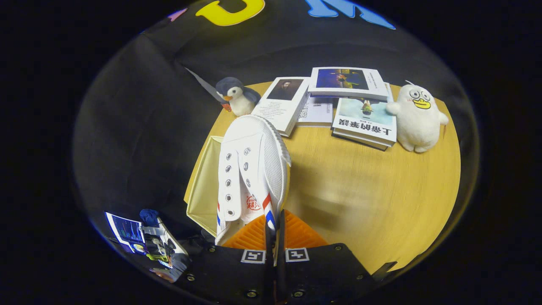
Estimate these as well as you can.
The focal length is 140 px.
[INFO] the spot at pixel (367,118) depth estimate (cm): 29.2
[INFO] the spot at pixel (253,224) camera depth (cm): 10.9
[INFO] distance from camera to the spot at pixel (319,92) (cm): 36.3
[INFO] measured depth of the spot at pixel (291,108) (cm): 41.8
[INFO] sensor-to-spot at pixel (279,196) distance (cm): 12.3
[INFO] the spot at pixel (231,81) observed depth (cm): 40.8
